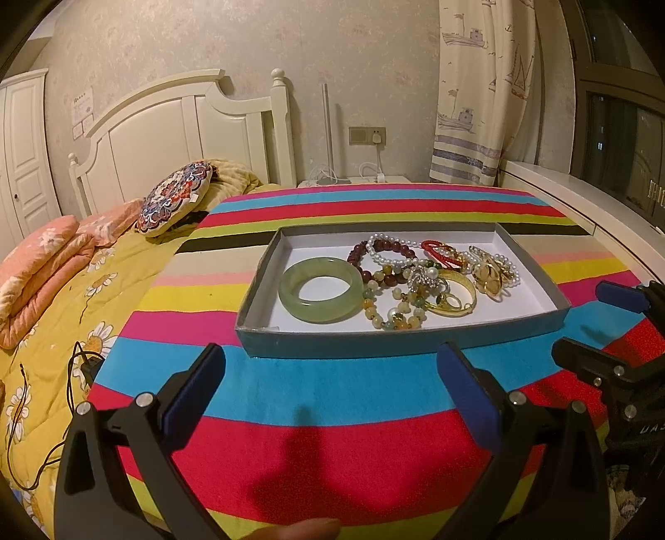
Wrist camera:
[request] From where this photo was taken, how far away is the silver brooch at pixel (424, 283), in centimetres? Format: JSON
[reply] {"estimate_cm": 21.8}
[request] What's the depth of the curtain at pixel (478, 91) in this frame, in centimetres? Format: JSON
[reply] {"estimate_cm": 63.3}
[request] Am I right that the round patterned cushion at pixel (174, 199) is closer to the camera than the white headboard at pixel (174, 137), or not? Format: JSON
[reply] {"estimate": true}
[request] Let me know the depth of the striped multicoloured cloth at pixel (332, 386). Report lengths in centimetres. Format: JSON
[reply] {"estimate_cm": 16.5}
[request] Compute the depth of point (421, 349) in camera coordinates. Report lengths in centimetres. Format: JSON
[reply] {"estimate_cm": 17.5}
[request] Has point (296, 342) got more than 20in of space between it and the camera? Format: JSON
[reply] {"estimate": false}
